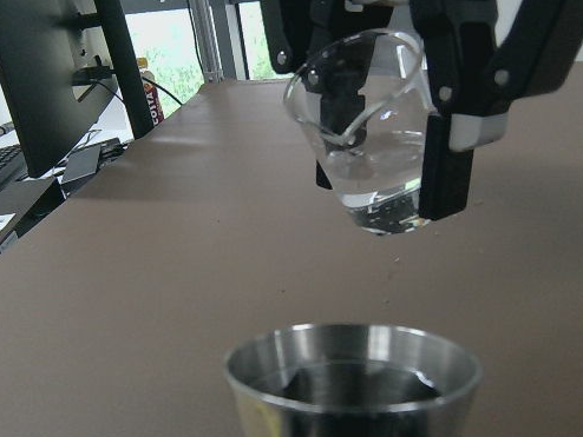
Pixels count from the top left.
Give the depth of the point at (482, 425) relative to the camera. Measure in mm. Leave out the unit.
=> 343
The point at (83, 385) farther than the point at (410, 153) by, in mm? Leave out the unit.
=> 236
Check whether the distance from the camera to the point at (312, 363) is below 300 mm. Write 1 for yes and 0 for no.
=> 1
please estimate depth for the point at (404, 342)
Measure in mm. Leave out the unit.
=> 126
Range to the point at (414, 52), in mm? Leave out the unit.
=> 176
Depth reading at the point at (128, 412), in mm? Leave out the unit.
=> 388
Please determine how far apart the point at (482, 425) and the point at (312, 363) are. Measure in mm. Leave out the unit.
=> 267
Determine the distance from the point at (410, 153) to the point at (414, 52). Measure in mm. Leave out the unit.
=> 32
